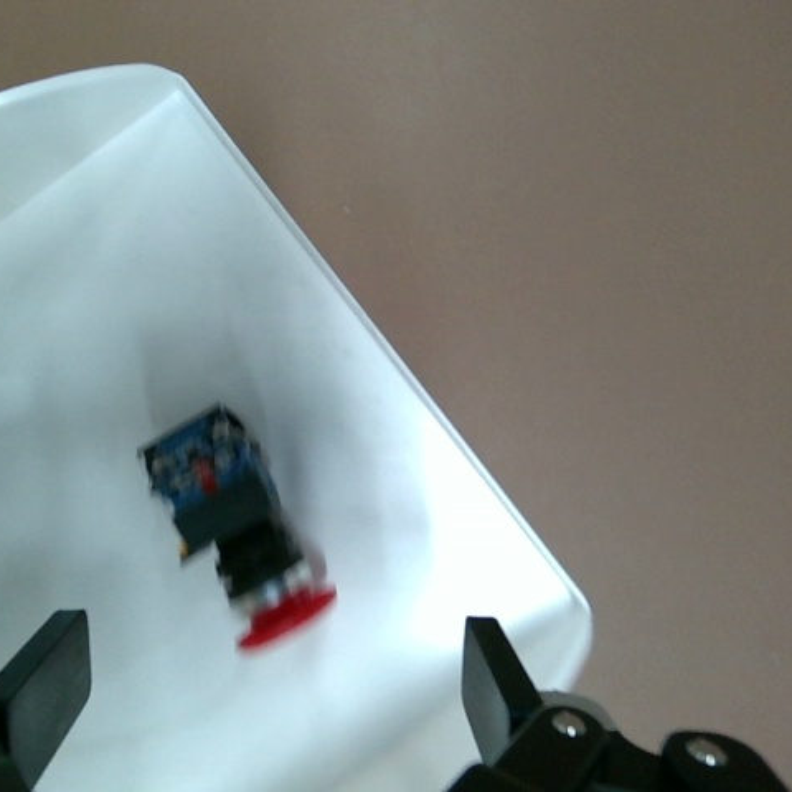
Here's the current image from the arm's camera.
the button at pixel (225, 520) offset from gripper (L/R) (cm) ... left by 2.2
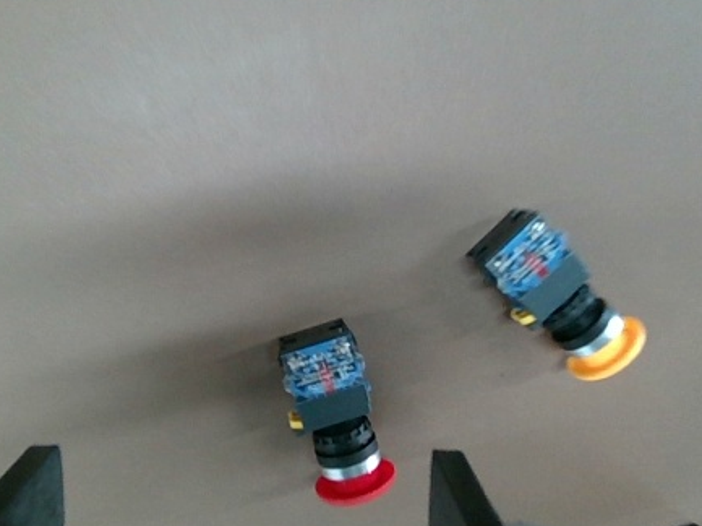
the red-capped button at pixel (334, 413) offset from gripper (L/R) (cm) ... right by 3.0
